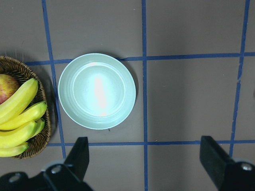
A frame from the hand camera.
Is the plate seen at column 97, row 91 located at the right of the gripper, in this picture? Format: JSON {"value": false}
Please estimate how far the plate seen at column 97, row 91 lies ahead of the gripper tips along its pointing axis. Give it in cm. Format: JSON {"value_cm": 32.6}
